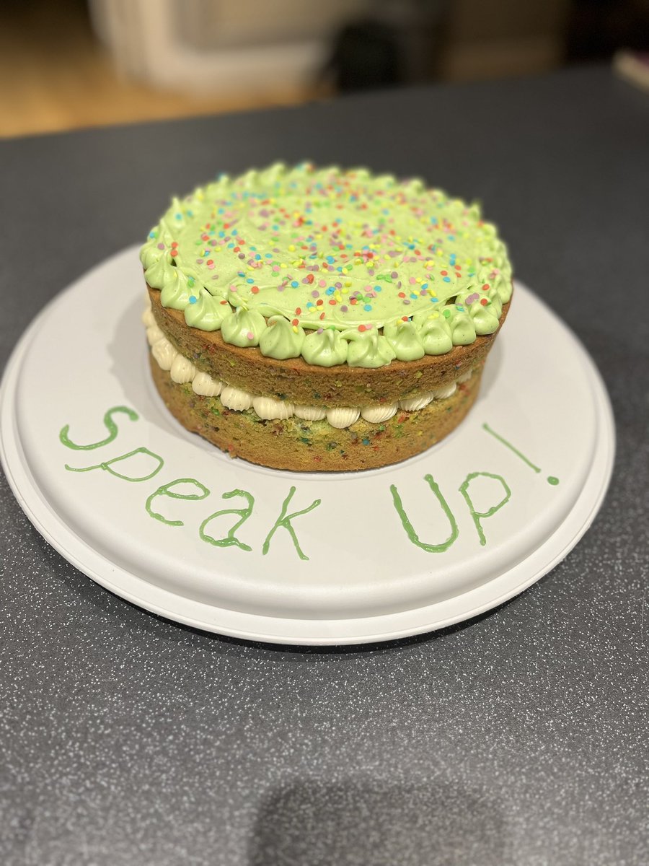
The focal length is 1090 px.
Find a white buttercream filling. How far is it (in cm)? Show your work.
Location: (267, 403)
Edge pixels: (157, 364), (453, 392)
Size in the image = sqrt((453 - 157)^2 + (392 - 364)^2) = 297 px
Actual size ≈ 16.9 cm
Depth = focal length * actual size / size in the image = 1090 * 16.9 / 297 = 62.0 cm
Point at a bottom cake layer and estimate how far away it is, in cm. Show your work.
Location: (316, 434)
Edge pixels: (168, 408), (453, 429)
Size in the image = sqrt((453 - 168)^2 + (429 - 408)^2) = 286 px
Actual size ≈ 16.5 cm
Depth = focal length * actual size / size in the image = 1090 * 16.5 / 286 = 62.9 cm
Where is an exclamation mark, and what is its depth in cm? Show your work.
Location: (519, 455)
Edge pixels: (483, 424), (557, 483)
Size in the image = sqrt((557 - 483)^2 + (483 - 424)^2) = 95 px
Actual size ≈ 5.4 cm
Depth = focal length * actual size / size in the image = 1090 * 5.4 / 95 = 62.0 cm
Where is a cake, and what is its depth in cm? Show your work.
Location: (321, 315)
Edge pixels: (143, 317), (506, 312)
Size in the image = sqrt((506 - 143)^2 + (317 - 312)^2) = 363 px
Actual size ≈ 20.9 cm
Depth = focal length * actual size / size in the image = 1090 * 20.9 / 363 = 62.8 cm
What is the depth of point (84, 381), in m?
0.662
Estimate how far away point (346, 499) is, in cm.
61.2
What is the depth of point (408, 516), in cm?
60.1
